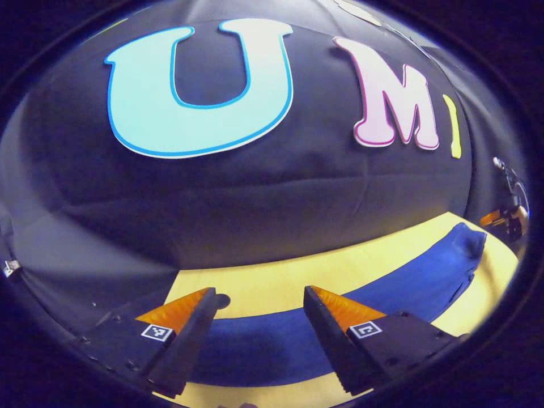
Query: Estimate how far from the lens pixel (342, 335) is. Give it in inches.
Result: 2.5 inches
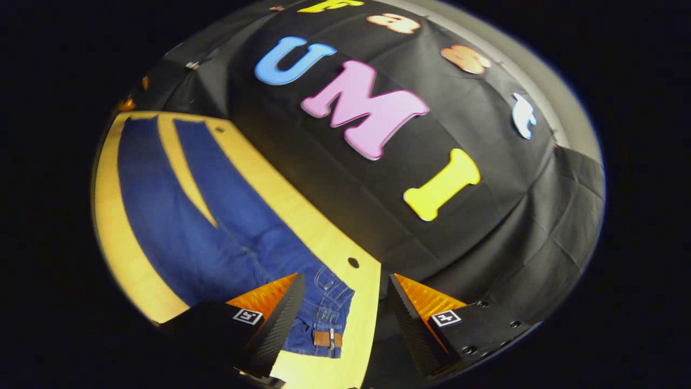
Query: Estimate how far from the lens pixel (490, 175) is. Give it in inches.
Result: 17.7 inches
